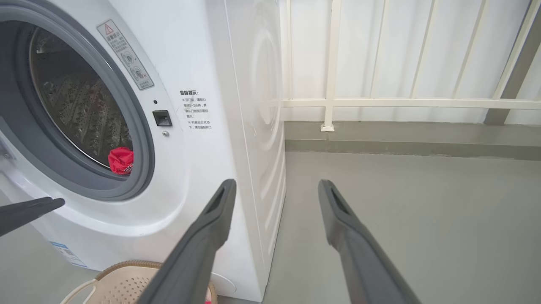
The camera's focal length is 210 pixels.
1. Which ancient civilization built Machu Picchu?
The Inca built Machu Picchu.
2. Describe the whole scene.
A white front-loading washing machine stands open on a grey floor, with a bit of red fabric inside its drum. A light-coloured basket sits below the opening, and the dark fingers of a gripper reach in from the bottom of the view. Behind is a pale railing with white panels or fabric beyond it.
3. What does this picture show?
It shows a gripper in front of an open white washing machine with a red item inside, next to a pale railing.
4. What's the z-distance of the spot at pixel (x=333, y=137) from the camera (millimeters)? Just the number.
1153
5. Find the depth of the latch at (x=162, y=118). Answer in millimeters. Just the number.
288
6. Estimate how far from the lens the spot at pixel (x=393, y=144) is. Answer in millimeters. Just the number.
1056
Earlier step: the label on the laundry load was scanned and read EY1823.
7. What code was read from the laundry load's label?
EY1823
